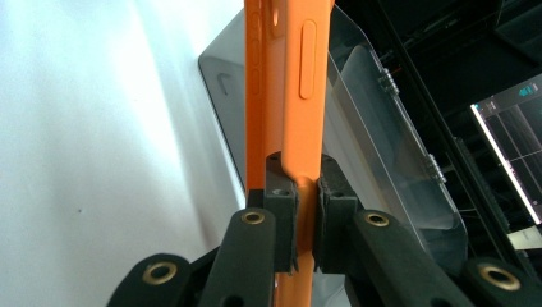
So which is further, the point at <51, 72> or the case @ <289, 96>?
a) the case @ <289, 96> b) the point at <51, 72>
b
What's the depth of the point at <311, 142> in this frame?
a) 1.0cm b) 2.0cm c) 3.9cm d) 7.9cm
d
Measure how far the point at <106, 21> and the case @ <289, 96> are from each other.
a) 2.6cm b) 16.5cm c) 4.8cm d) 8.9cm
b
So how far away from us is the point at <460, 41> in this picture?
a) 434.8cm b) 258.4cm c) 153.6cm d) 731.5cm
c
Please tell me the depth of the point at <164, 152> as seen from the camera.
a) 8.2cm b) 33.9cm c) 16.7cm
c
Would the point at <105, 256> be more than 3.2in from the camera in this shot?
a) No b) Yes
b
